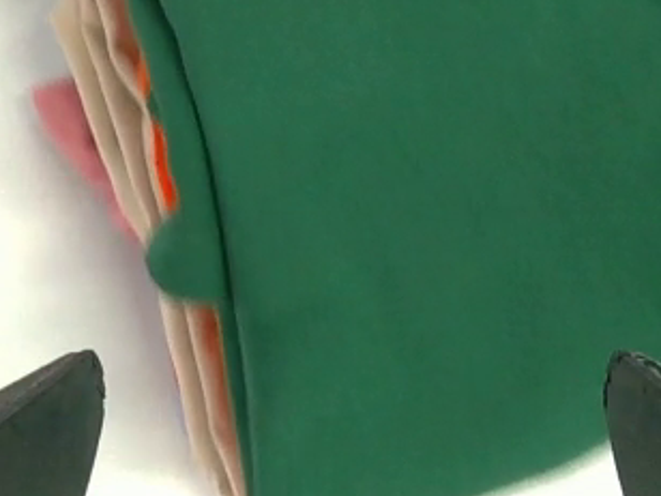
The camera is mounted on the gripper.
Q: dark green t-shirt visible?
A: yes
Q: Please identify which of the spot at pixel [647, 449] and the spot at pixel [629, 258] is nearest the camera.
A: the spot at pixel [647, 449]
